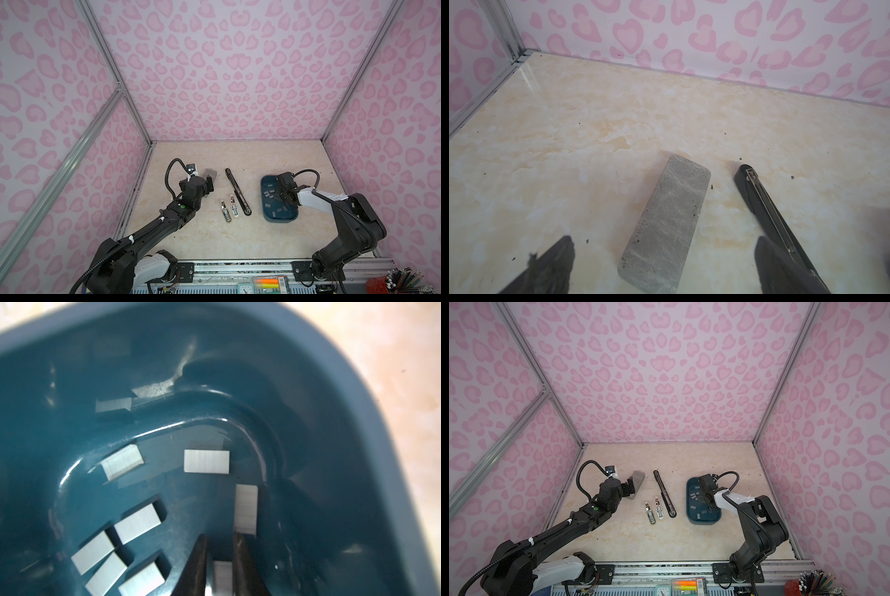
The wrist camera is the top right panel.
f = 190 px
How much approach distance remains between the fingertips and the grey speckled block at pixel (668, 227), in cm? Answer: Roughly 9.5 cm.
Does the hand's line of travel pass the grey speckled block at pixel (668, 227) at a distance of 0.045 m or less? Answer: No
